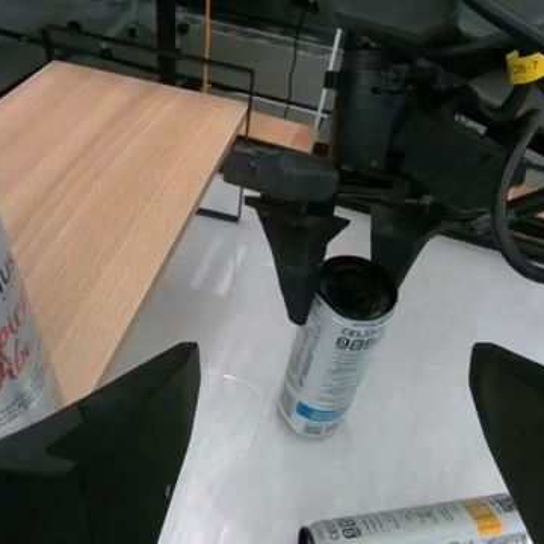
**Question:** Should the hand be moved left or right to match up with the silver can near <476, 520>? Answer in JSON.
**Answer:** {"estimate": "right"}

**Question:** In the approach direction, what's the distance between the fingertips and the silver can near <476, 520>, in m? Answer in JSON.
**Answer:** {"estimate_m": 0.144}

